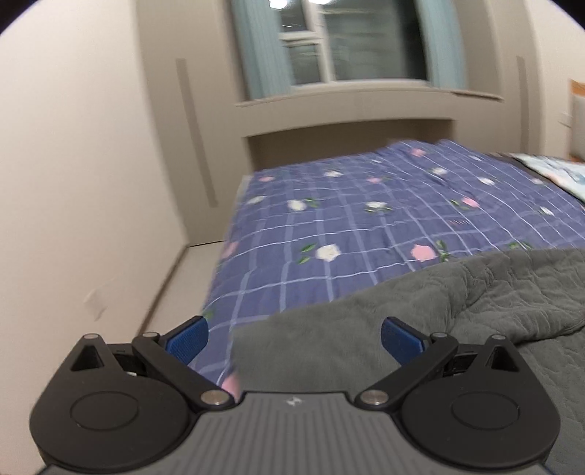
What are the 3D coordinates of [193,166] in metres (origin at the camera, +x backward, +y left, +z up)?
(-1.532, 0.624, 0.537)

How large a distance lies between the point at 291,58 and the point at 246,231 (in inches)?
72.76

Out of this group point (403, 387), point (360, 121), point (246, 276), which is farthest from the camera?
point (360, 121)

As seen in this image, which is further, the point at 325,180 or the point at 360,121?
the point at 360,121

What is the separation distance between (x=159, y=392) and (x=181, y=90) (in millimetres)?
1702

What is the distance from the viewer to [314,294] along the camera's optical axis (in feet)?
1.28

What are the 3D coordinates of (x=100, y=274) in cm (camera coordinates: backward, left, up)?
(-88.7, 78.4, -8.5)

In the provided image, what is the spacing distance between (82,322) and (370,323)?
987 millimetres

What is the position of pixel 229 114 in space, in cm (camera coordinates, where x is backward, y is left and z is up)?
(-138.7, 37.7, 80.5)

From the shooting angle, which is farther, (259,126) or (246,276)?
(259,126)

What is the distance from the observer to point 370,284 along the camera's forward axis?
15.36 inches

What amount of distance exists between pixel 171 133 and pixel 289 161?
0.82 m

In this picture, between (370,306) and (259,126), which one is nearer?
(370,306)

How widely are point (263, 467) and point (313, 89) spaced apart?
7.203ft

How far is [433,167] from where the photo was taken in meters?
0.82

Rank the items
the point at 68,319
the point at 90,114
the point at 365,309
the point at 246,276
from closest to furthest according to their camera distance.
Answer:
the point at 365,309
the point at 246,276
the point at 68,319
the point at 90,114

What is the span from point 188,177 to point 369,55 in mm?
1829

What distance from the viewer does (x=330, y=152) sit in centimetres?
174.4

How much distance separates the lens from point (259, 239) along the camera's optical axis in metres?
0.57

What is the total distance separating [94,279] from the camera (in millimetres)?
843

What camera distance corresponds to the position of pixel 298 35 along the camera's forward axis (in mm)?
1602

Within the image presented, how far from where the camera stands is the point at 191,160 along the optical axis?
1.51 m

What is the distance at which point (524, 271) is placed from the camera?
12.08 inches
